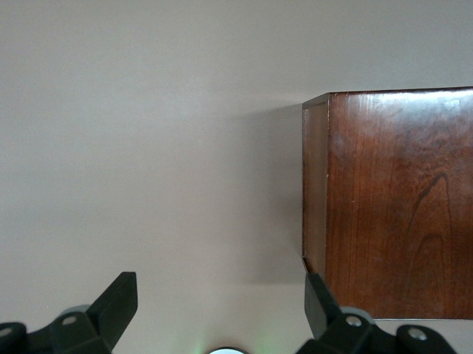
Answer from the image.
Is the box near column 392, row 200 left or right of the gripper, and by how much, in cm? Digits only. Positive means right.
22.6
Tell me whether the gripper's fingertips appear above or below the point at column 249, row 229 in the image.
below
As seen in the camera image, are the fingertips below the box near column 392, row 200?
yes
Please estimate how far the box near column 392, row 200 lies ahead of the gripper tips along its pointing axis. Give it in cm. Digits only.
24.1
